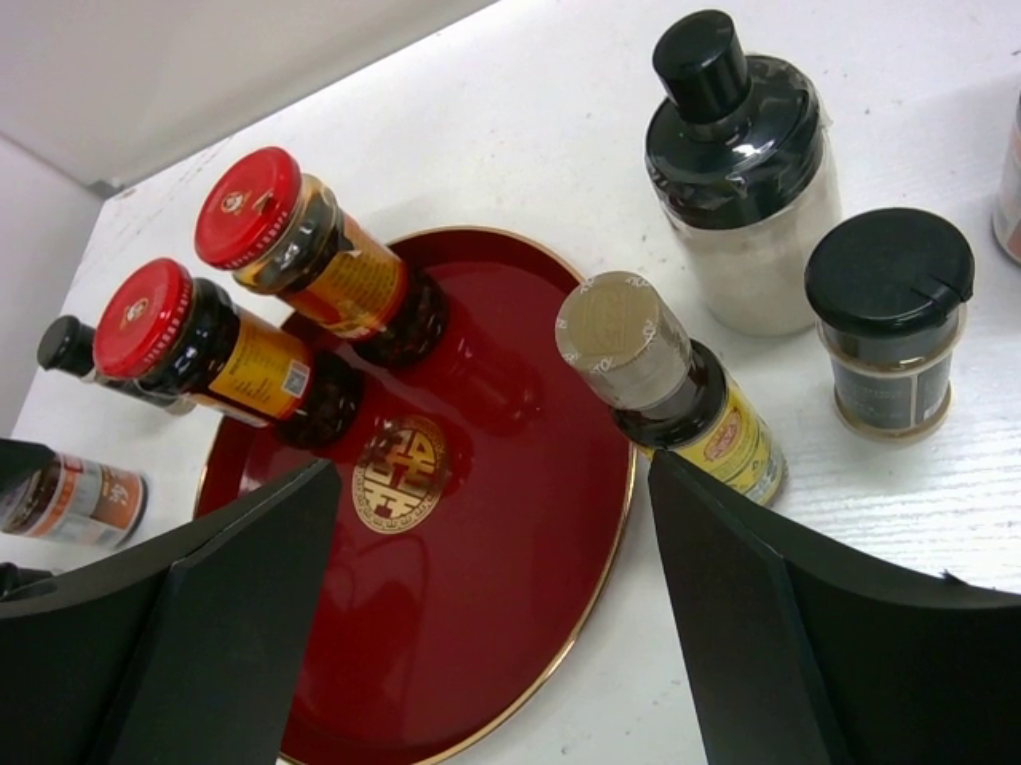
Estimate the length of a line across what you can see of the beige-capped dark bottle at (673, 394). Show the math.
True size ≈ 3.5 cm
Opposite edges: (627, 436), (715, 357)
Size in the image = sqrt((715 - 627)^2 + (436 - 357)^2) = 118 px
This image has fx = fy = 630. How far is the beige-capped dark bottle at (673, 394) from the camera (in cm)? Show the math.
Depth = focal length * true size / size in the image = 630 * 3.5 / 118 = 18.7 cm
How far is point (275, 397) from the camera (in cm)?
35.2
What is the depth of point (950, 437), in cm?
23.9
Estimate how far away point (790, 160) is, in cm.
20.1
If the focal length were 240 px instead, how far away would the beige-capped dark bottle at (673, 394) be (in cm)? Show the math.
Depth = focal length * true size / size in the image = 240 * 3.5 / 118 = 7.1 cm
